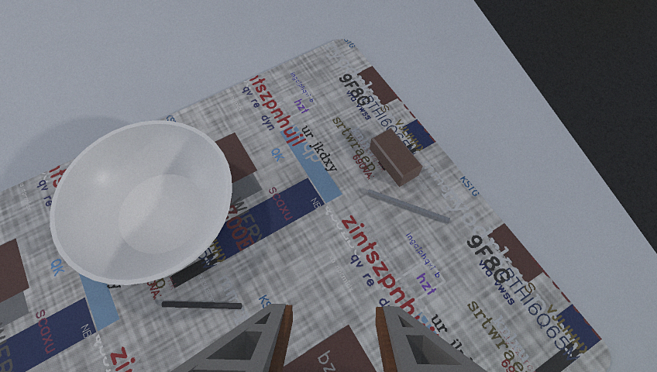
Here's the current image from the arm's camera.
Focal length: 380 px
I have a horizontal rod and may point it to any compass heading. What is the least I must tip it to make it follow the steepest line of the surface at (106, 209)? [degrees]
~37°

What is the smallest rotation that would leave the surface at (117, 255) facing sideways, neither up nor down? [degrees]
~48°

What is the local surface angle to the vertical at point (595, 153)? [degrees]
~90°

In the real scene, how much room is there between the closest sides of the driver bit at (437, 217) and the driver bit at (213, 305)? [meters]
~0.119 meters

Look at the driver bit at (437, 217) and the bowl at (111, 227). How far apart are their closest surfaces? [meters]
~0.100 meters

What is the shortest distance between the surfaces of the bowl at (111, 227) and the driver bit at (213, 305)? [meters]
~0.021 meters

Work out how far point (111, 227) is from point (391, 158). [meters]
~0.210 meters

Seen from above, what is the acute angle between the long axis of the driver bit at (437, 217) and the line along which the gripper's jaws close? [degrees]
~21°

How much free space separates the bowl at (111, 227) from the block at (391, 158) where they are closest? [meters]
~0.109 meters

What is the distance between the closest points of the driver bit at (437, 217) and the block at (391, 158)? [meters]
~0.010 meters

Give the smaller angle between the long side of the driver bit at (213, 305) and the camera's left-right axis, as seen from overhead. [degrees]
~2°

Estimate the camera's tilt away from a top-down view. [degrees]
~25°

